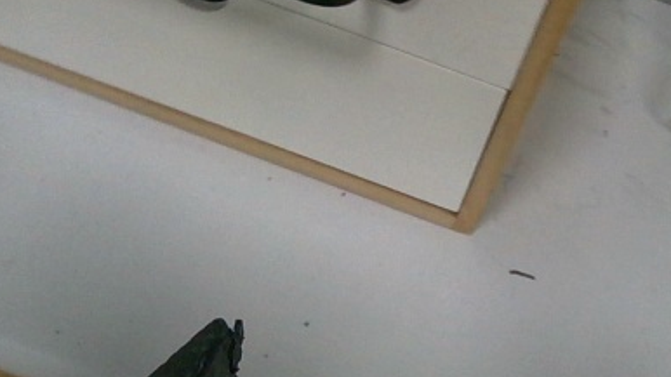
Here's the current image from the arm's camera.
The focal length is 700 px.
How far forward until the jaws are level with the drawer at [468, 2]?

220 millimetres

